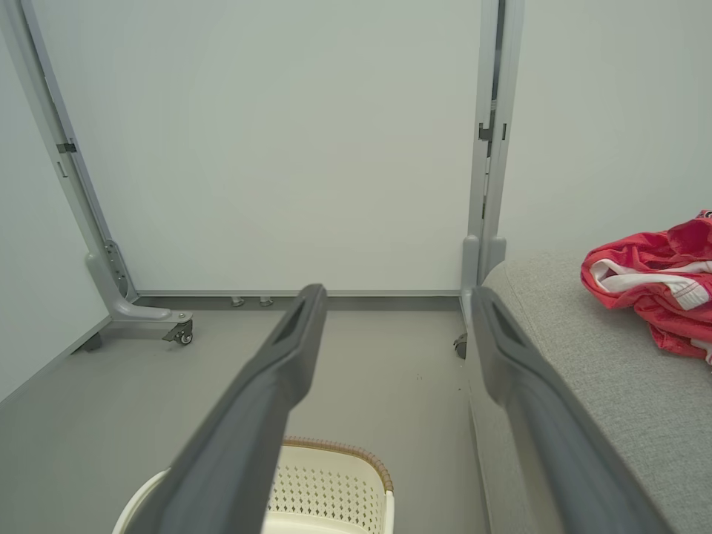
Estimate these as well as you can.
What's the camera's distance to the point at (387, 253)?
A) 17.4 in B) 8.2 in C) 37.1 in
C
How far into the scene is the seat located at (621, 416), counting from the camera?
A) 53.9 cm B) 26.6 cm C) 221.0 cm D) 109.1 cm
B
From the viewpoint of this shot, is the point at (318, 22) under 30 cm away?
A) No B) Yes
A
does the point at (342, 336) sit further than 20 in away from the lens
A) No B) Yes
B
